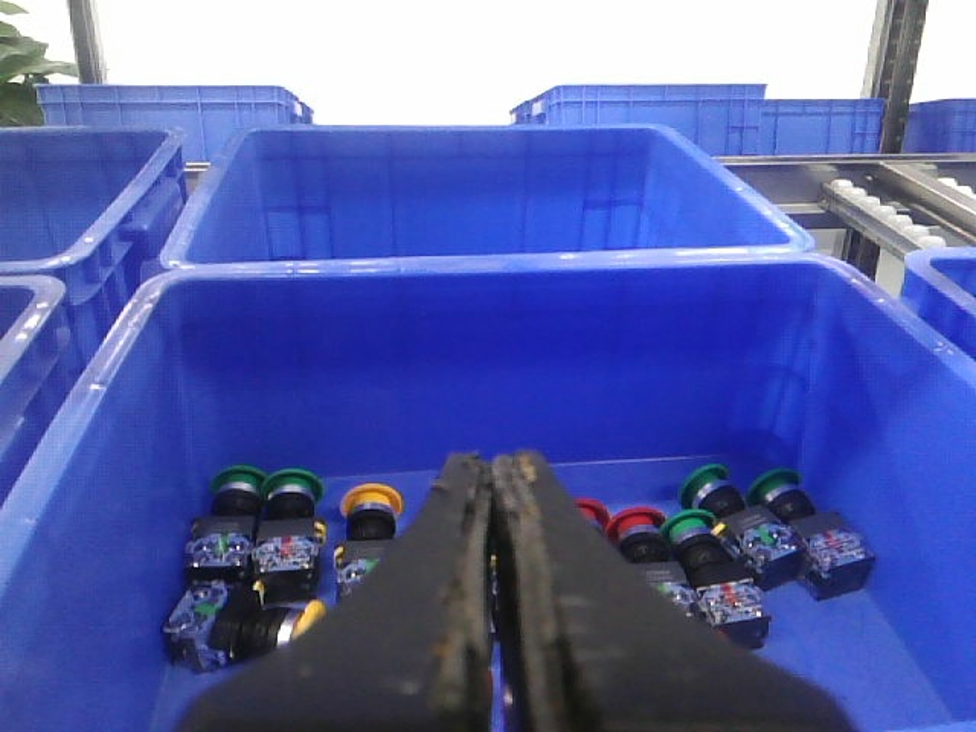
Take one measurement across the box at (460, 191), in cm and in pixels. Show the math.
True size: about 43.0 cm
Edges: (192, 198), (743, 184)
Size in pixels = sqrt((743 - 192)^2 + (198 - 184)^2) = 551 px
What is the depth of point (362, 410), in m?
0.487
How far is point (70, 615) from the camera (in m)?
0.290
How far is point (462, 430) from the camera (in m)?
0.508
